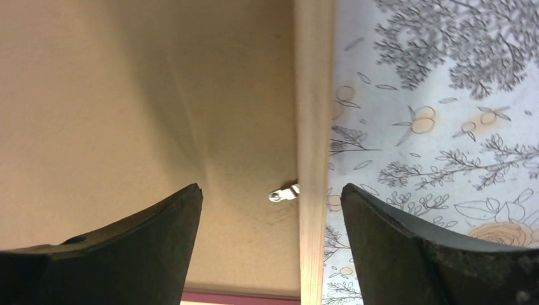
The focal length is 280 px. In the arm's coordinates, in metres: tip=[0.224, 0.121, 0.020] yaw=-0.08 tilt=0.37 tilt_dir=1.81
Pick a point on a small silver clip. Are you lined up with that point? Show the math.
Small silver clip: at (284, 192)
Spot straight below the gripper: (272, 178)
Gap right in the image ≈ 0.007 m
Gap up in the image ≈ -0.008 m
Image right, in the arm's axes = (cos(yaw), sin(yaw)) = (cos(-0.08), sin(-0.08)) = (0.997, -0.080)
Image up, in the arm's axes = (-sin(yaw), cos(yaw)) = (0.080, 0.997)
Move = gap right × image right + gap up × image up = 0.007 × (0.997, -0.080) + (-0.008) × (0.080, 0.997) = (0.006, -0.009) m
New position = tip + move = (0.224, 0.121) + (0.006, -0.009) = (0.230, 0.112) m
Length of the move = √(0.006² + (-0.009)²) = 0.011 m
Lined up (within 0.02 m)? 0.011 < 0.02, so yes
